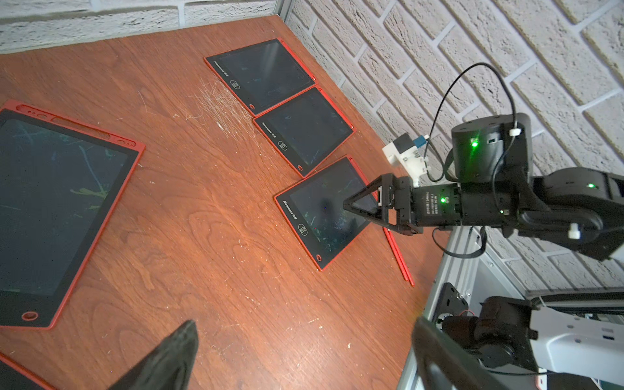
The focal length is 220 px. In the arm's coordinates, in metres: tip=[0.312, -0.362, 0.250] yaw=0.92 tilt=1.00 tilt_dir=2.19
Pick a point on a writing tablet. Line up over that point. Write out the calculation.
Writing tablet: at (326, 228)
Where the gripper would land: (233, 320)
Offset right in the picture ≈ 0.141 m
Offset up in the picture ≈ 0.137 m
Picture right, in the arm's axes = (cos(yaw), sin(yaw)) = (cos(0.92), sin(0.92)) = (0.606, 0.796)
Picture up, in the arm's axes = (-sin(yaw), cos(yaw)) = (-0.796, 0.606)
Move = offset right · picture right + offset up · picture up = 0.141 · (0.606, 0.796) + 0.137 · (-0.796, 0.606) = (-0.024, 0.195) m
Goal = tip + move = (0.312, -0.362) + (-0.024, 0.195) = (0.288, -0.167) m
Length of the move = √((-0.024)² + 0.195²) = 0.196 m
Already lined up (within 0.02 m)? 0.196 ≥ 0.02, so no
